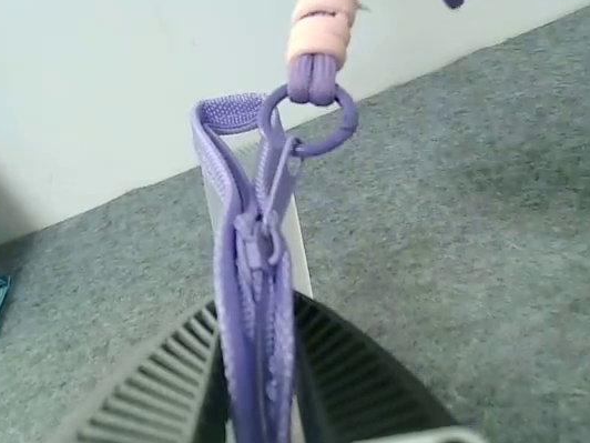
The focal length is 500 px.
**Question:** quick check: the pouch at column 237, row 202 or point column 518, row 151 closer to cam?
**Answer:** pouch at column 237, row 202

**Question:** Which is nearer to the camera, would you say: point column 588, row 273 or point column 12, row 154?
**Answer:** point column 588, row 273

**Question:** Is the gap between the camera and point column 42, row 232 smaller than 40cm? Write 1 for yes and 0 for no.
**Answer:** 0

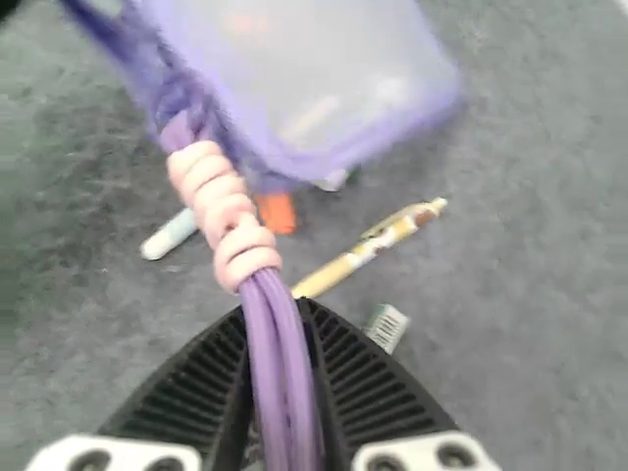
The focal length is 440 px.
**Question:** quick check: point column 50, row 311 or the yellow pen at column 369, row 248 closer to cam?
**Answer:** point column 50, row 311

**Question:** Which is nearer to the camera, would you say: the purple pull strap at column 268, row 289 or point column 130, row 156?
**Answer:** purple pull strap at column 268, row 289

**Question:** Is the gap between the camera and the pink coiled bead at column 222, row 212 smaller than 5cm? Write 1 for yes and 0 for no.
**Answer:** 0

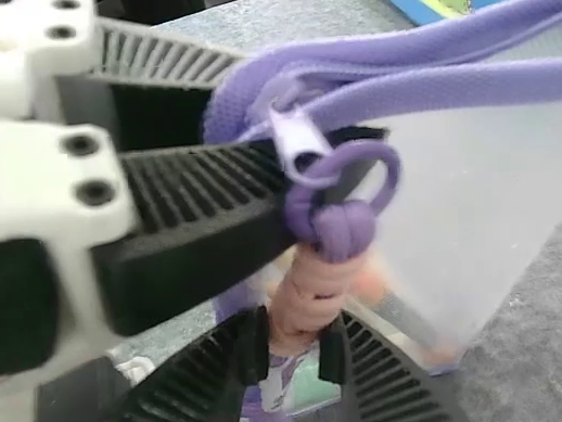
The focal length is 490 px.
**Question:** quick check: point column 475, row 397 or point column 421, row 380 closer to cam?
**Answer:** point column 421, row 380

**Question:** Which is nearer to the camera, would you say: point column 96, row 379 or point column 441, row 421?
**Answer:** point column 441, row 421

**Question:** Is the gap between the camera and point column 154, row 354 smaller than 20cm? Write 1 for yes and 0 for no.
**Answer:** 0

